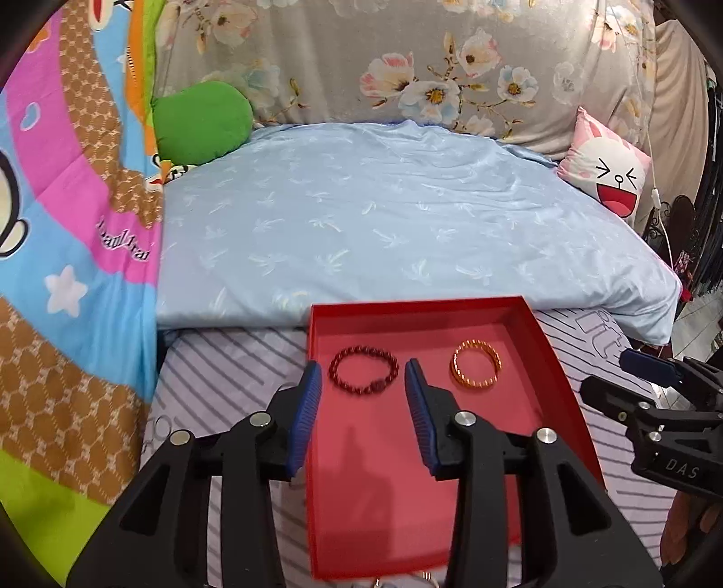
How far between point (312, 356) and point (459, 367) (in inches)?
5.98

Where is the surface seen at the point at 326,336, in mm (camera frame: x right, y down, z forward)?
(-38, 46, 294)

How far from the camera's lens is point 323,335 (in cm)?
29.3

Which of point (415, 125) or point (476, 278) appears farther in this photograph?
point (415, 125)

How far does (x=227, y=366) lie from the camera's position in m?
0.26

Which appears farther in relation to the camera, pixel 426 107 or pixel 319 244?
pixel 426 107

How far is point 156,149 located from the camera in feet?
1.53

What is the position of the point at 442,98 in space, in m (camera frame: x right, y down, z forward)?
(0.280, -0.681, 0.764)

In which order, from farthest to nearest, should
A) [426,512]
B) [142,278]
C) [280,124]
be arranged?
[280,124] > [142,278] > [426,512]

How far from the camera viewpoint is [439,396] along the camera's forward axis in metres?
0.09

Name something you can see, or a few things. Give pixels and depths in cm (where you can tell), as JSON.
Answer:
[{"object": "dark red bead bracelet", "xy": [363, 370]}, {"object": "red tray", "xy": [532, 325], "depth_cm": 26.5}, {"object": "gold bangle", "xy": [475, 364]}]

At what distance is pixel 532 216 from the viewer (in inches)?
18.75

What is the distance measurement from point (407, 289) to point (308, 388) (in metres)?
0.23

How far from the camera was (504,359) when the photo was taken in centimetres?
28.0

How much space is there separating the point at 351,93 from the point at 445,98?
12.83 inches

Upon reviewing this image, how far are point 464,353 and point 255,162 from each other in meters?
0.62

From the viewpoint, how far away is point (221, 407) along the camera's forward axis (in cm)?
23.1

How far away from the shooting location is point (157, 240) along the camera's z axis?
12.77 inches
